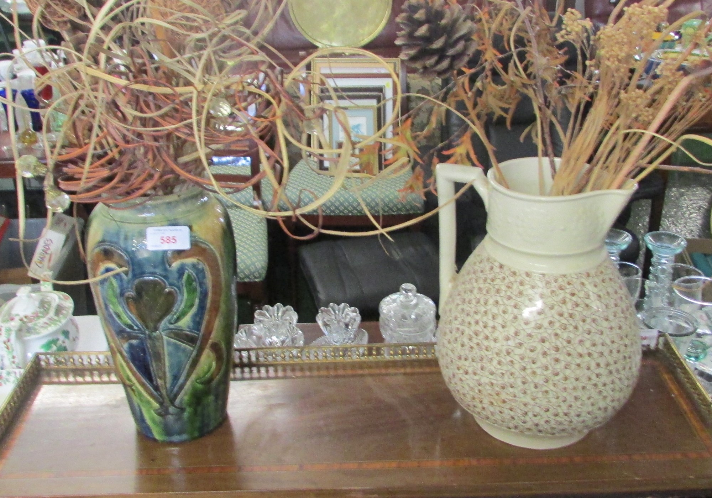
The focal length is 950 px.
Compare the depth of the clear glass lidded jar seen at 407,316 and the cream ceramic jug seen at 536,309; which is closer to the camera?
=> cream ceramic jug
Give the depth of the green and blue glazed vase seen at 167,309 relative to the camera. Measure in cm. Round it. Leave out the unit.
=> 99
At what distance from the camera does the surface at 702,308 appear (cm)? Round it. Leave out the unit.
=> 139
